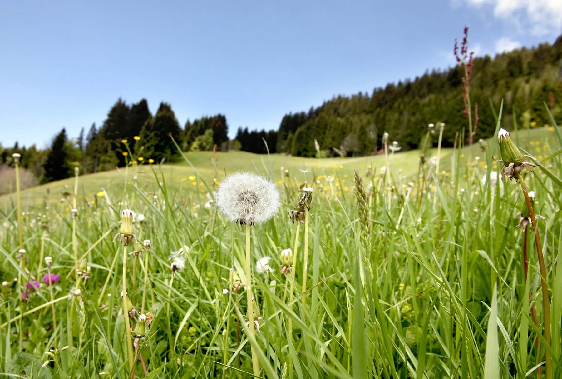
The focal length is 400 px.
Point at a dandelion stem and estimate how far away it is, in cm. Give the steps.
Position in the image: (250, 302)
Opposite edges: (247, 224), (255, 376)
Apparent span = sqrt((255 - 247)^2 + (376 - 224)^2) = 152 px
Actual span ≈ 10.5 cm
Distance from the camera = focal length * actual span / apparent span = 400 * 10.5 / 152 = 27.6 cm
